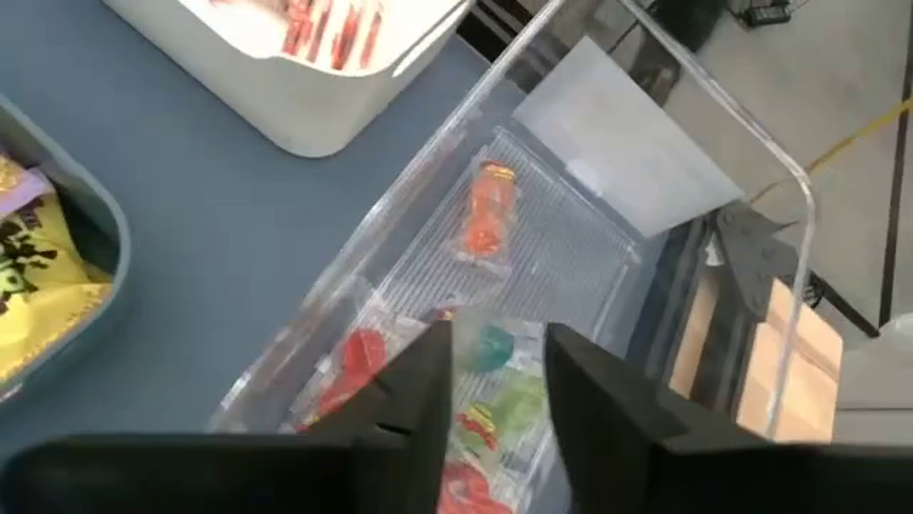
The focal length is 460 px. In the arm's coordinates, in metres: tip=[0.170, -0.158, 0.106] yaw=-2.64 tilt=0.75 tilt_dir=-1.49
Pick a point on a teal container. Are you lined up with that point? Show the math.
Teal container: at (96, 220)
Going straight down, the gripper lands at: (395, 371)
Offset right in the picture ≈ -0.114 m
Offset up in the picture ≈ 0.044 m
Picture right, in the arm's axes = (cos(yaw), sin(yaw)) = (cos(-2.64), sin(-2.64)) = (-0.877, -0.481)
Picture up, in the arm's axes = (-sin(yaw), cos(yaw)) = (0.481, -0.877)
Move = offset right * picture right + offset up * picture up = -0.114 * (-0.877, -0.481) + 0.044 * (0.481, -0.877) = (0.121, 0.016) m
Target = tip + move = (0.170, -0.158) + (0.121, 0.016) = (0.291, -0.142) m
Distance to move = sqrt(0.121^2 + 0.016^2) = 0.122 m
Lined up (within 0.02 m)? 0.122 >= 0.02, so no
